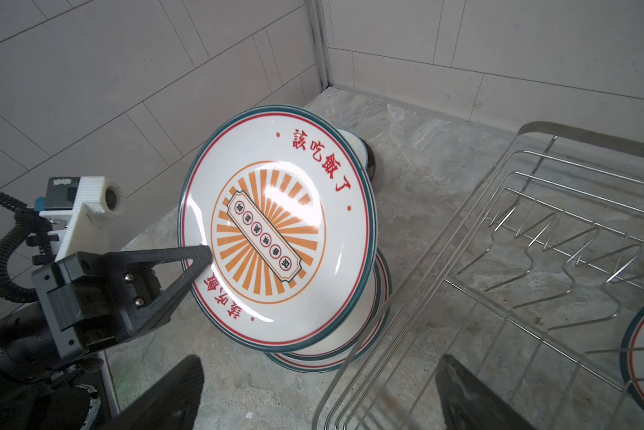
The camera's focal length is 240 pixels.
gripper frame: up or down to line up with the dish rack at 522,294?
down
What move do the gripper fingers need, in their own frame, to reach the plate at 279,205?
left: 2.6 cm, up: 1.5 cm and forward: 12.8 cm
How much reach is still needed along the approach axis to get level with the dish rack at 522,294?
16.3 cm
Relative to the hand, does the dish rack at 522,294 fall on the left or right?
right
